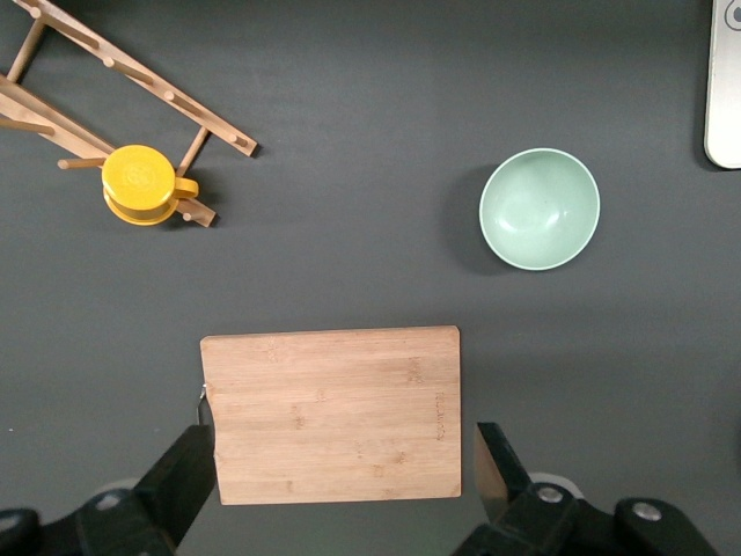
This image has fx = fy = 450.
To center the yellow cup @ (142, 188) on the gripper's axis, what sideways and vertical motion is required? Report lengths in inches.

8.7in to the left, 5.2in up.

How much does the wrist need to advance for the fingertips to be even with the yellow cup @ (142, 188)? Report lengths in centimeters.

Approx. 29.6cm.

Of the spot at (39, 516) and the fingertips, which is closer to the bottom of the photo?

The spot at (39, 516).

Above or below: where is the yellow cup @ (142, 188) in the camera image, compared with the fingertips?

Above.

